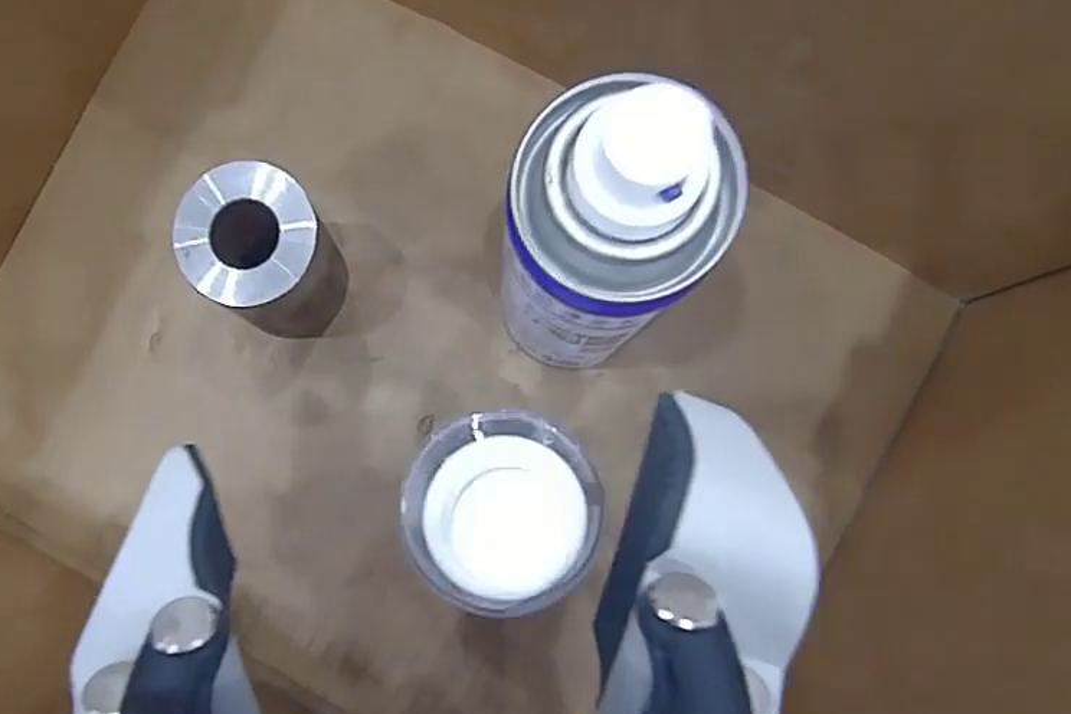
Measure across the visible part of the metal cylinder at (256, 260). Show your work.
Real size: about 3.7 cm
Opposite edges: (230, 308), (299, 185)
Size in pixels = sqrt((299 - 230)^2 + (308 - 185)^2) = 141 px
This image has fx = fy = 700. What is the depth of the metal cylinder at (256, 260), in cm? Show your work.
Distance from the camera = focal length * real size / size in pixels = 700 * 3.7 / 141 = 18.4 cm
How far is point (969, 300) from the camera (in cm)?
21.6
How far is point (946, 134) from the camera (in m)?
0.158
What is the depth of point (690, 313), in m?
0.227
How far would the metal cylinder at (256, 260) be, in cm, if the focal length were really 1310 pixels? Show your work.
Distance from the camera = focal length * real size / size in pixels = 1310 * 3.7 / 141 = 34.4 cm
